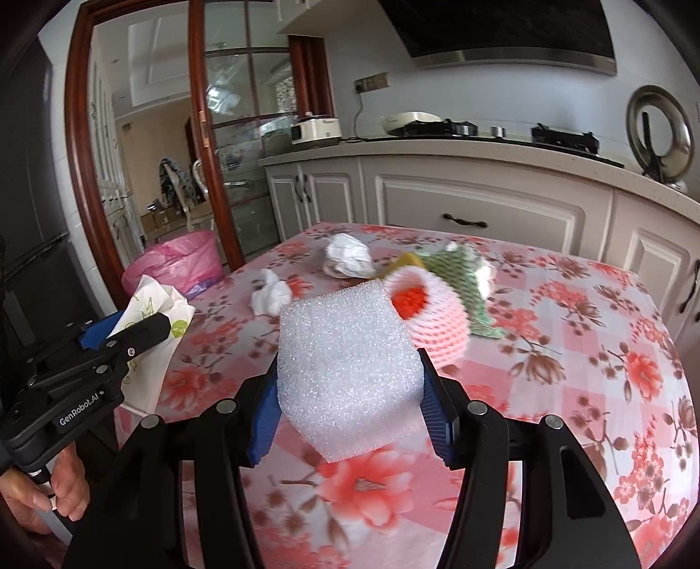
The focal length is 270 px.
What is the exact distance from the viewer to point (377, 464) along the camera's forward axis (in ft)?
0.57

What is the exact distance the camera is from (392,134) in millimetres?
959

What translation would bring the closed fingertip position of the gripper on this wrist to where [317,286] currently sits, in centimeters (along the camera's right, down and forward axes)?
(-5.4, -4.0, 28.2)

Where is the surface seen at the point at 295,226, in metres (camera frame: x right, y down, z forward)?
(-0.283, -0.312, 1.306)

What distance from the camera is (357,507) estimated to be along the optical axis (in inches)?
5.69

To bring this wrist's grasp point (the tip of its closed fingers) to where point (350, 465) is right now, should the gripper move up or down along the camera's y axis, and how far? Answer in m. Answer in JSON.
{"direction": "down", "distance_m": 0.098}

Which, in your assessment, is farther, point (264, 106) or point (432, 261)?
point (264, 106)

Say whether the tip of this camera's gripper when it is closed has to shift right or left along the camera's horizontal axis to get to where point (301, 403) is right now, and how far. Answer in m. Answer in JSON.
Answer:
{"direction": "left", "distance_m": 0.019}

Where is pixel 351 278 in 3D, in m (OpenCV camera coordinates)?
(-0.002, -0.017, 0.419)

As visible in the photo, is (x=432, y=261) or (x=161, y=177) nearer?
(x=432, y=261)

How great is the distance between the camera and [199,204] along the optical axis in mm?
2490

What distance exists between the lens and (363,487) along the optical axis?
158 mm

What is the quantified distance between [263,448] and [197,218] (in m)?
2.78

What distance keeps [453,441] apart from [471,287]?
0.20 metres

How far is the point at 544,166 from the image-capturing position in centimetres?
38.9

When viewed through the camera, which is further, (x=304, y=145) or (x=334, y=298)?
(x=304, y=145)

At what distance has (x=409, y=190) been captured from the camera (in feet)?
2.35

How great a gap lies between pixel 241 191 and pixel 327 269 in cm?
131.7

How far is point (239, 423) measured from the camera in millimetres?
68

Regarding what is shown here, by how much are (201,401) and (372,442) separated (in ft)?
0.70

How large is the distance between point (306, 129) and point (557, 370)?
1426mm

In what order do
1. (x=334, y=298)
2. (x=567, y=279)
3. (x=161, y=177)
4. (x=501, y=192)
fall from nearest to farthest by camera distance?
(x=334, y=298), (x=567, y=279), (x=501, y=192), (x=161, y=177)

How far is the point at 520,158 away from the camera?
422mm

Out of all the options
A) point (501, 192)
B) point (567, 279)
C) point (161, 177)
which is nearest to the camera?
point (567, 279)

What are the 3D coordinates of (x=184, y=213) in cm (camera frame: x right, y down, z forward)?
(-169.6, -76.4, 227.3)

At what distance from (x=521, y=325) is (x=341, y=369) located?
271 millimetres

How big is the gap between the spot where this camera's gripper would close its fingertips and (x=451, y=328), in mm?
115
